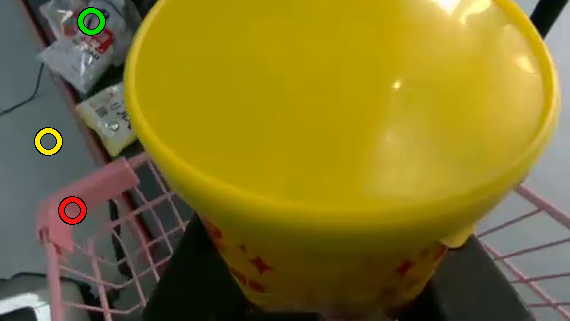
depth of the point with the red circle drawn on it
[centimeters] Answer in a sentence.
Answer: The estimated depth of the point with the red circle drawn on it from the camera is 29.3 cm.
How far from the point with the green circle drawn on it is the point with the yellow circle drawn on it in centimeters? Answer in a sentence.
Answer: Between the point with the yellow circle drawn on it and the point with the green circle drawn on it, the distance is 71.4 cm.
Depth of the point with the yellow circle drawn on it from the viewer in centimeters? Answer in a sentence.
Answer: The point with the yellow circle drawn on it is at a depth of 121.0 cm.
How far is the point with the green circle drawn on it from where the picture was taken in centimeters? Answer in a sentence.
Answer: From the viewpoint of this photo, the point with the green circle drawn on it is 66.9 cm away.
